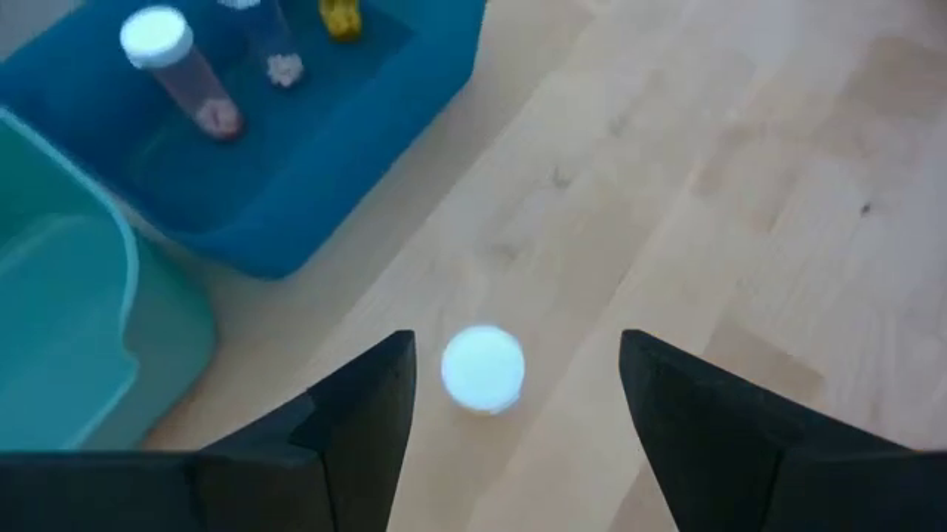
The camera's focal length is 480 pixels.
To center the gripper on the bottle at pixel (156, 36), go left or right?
Left
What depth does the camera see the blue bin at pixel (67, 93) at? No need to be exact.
Approx. 8 inches
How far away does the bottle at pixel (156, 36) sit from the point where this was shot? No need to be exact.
Approx. 8 inches
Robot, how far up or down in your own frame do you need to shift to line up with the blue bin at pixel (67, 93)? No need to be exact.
2 inches up
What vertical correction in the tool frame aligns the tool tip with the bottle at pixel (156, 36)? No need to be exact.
3 inches up
